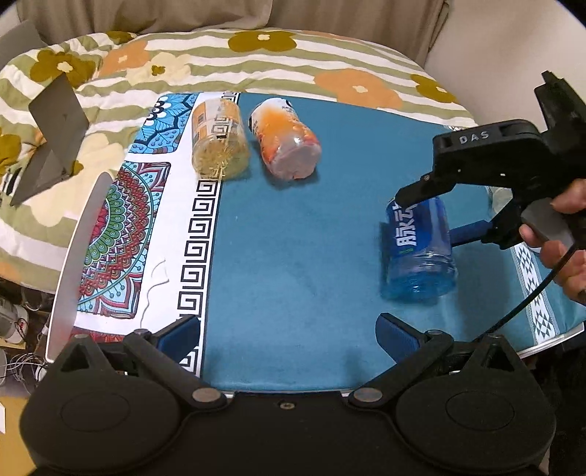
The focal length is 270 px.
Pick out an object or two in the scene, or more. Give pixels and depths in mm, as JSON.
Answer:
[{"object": "yellow cup", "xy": [219, 141], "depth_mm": 237}, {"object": "orange cup", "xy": [288, 141], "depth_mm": 244}, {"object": "blue cup", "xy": [419, 249], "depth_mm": 206}, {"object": "teal tablecloth", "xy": [293, 237], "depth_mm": 259}]

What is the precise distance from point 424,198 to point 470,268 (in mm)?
150

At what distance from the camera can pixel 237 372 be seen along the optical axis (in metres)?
0.198

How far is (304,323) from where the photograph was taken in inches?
8.80

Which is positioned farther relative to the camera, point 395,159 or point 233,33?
point 233,33

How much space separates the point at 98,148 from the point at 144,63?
494 mm

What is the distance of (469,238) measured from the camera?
0.724 ft

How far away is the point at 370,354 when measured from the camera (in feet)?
0.712

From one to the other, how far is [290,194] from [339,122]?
160 millimetres

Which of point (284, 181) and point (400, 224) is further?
point (284, 181)

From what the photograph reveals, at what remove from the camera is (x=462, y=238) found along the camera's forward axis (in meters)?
0.224

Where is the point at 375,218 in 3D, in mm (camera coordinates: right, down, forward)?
(94, -39, 281)

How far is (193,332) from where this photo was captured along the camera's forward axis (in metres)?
0.130

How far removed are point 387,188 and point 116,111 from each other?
0.755 meters

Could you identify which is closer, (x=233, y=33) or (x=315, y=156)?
(x=315, y=156)

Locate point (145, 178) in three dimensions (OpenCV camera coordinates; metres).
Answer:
(-0.161, -0.087, 0.270)

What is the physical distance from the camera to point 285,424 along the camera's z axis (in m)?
0.053

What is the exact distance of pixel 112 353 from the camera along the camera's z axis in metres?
0.081
